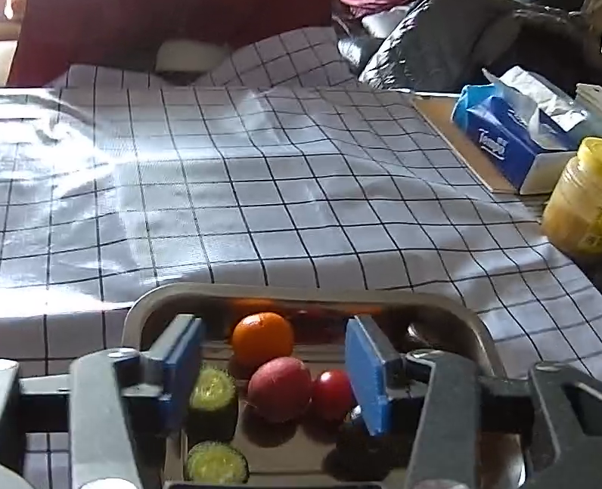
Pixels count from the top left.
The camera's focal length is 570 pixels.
nearer item, the checked tablecloth located at x=196, y=187 vs the mandarin located at x=262, y=337:
The mandarin.
nearer item, the small tomato located at x=331, y=392 vs the metal tray located at x=462, y=318:
The small tomato.
nearer item, pixel x=525, y=148 vs the reddish fruit located at x=280, y=388:
The reddish fruit located at x=280, y=388.
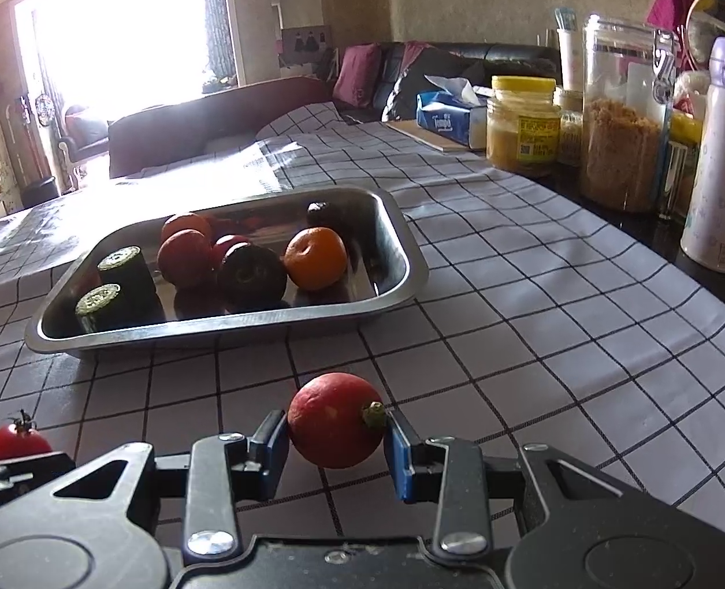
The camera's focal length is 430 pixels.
nearer item, pixel x=194, y=26 vs the dull-red round fruit located at x=336, y=419:
The dull-red round fruit located at x=336, y=419.
nearer item, pixel x=194, y=46 vs pixel x=25, y=478:
Pixel x=25, y=478.
nearer item, pixel x=28, y=156 vs pixel x=132, y=160:
Pixel x=132, y=160.
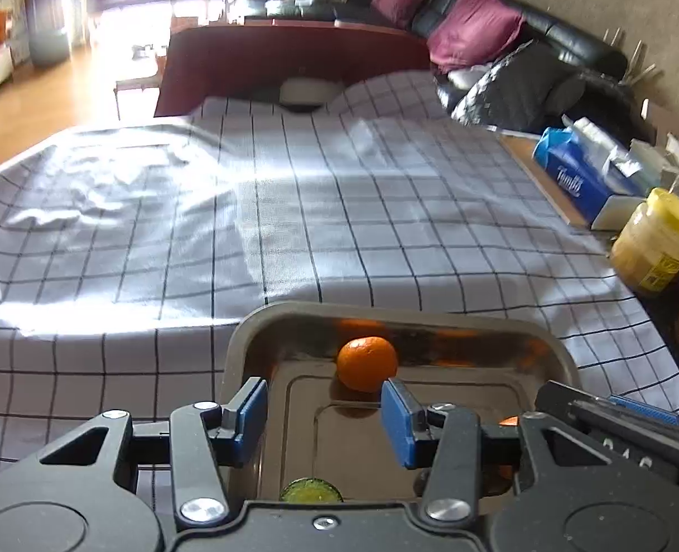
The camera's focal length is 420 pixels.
nearer item, the green fruit located at x=311, y=492 vs the checked tablecloth located at x=212, y=216:
The green fruit.
nearer item, the orange mandarin located at x=367, y=364 vs pixel x=251, y=29:
The orange mandarin located at x=367, y=364.
nearer item, pixel x=178, y=428 vs pixel x=366, y=351:
Pixel x=178, y=428.
